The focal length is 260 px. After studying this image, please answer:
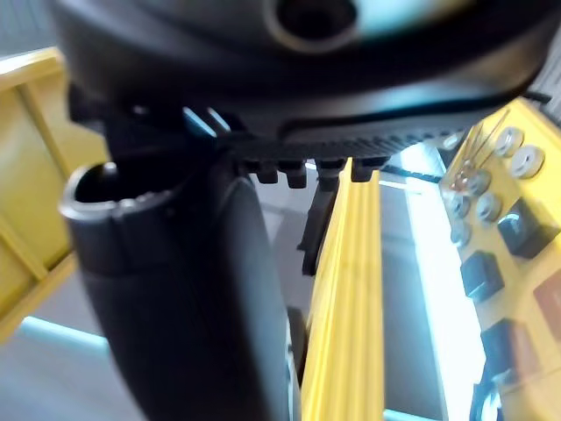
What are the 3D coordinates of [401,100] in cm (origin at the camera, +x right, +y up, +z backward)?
(2.1, 2.1, -4.8)

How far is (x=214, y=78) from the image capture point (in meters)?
0.05

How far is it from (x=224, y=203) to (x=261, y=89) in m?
0.02

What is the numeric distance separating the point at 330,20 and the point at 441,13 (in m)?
0.02

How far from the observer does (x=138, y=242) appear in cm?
4.3

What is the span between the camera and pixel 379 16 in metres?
0.04

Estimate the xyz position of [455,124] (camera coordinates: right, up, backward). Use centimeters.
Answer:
(3.5, 1.9, -5.5)

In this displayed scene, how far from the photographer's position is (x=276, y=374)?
7.2 cm

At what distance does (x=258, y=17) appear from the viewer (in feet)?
0.14

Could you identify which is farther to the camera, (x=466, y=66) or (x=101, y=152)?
(x=101, y=152)

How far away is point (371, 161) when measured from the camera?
106mm

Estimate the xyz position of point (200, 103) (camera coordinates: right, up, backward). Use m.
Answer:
(-0.016, 0.020, -0.048)

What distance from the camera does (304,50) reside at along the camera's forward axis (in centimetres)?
4.3

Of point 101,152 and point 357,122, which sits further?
point 101,152

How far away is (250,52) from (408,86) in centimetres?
2.8

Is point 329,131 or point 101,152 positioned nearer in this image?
point 329,131

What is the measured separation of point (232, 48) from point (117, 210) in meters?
0.03

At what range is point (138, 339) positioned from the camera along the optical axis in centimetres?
4.8

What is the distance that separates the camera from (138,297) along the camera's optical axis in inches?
1.79

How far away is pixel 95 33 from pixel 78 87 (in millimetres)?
11

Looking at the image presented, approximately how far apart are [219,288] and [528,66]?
0.07m
